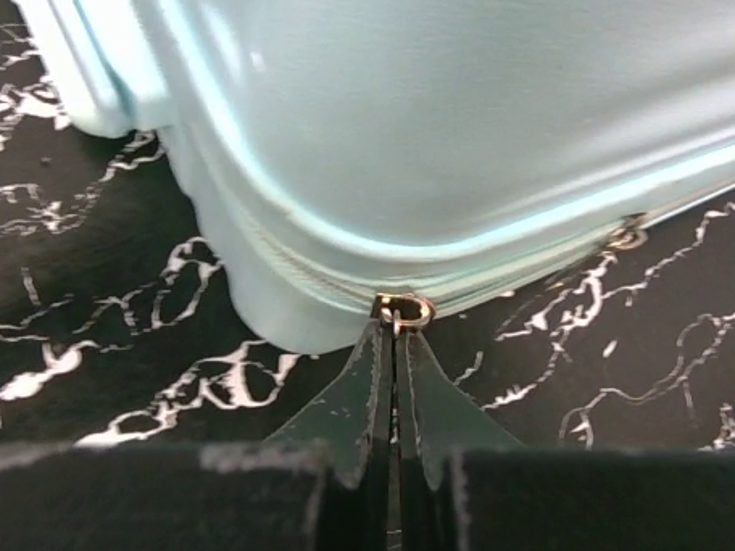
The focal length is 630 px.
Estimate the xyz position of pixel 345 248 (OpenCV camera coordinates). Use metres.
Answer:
(-0.004, -0.005, 0.126)

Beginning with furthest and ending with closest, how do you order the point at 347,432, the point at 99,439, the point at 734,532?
1. the point at 99,439
2. the point at 347,432
3. the point at 734,532

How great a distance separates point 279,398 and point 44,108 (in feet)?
0.510

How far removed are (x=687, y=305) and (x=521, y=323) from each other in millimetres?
99

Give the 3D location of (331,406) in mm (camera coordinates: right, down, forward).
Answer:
(-5, 20, 95)

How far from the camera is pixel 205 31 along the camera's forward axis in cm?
11.6

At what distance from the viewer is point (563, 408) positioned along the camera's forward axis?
0.950 feet

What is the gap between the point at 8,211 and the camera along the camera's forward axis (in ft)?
0.830

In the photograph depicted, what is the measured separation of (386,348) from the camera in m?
0.125

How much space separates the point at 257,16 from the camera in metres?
0.097

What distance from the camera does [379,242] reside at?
4.99 inches

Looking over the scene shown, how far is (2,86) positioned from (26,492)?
28.2 centimetres

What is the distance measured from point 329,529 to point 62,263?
24.0 centimetres

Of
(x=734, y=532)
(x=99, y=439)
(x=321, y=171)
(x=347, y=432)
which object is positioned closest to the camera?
(x=734, y=532)

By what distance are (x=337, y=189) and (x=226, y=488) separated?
0.284 ft

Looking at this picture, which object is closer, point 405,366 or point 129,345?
point 405,366

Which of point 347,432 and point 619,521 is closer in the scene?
point 619,521

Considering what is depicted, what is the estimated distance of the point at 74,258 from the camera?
25.4cm

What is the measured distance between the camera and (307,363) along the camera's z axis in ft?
0.872

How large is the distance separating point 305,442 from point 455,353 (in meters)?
0.209

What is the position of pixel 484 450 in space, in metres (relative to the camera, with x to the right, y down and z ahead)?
(0.006, 0.009, 0.034)

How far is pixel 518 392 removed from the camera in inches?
11.25
